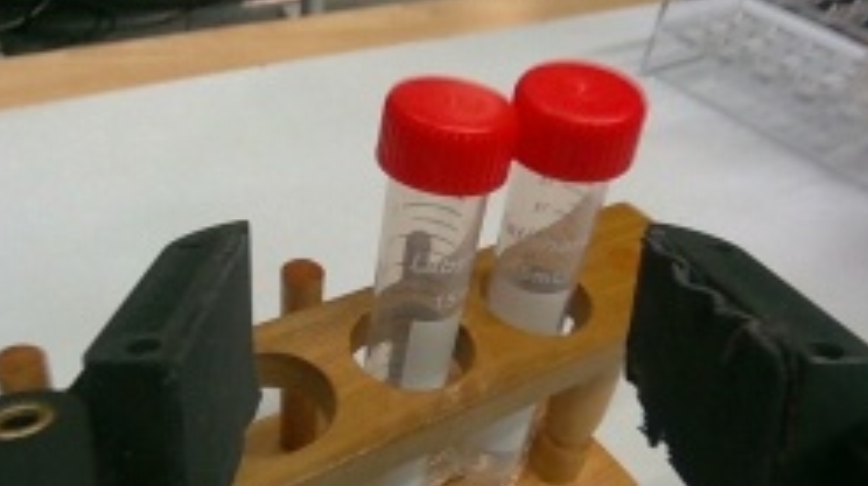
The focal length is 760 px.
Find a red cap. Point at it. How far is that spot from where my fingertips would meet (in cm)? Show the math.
Where the fingertips would meet: pixel (439, 307), depth ≈ 11.4 cm
Red cap: pixel (442, 152), depth ≈ 11.0 cm
Forward = object depth − fingertip depth = 11.0 − 11.4 = -0.4 cm
Right of the fingertips ≈ 0.0 cm
Down from the fingertips ≈ -2.3 cm
Total distance = √(forward² + right² + down²) = √((-0.4)² + 0.0² + (-2.3)²) = 2.3 cm
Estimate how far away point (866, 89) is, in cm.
35.7
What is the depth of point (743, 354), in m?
0.077
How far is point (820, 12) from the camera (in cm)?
36.1
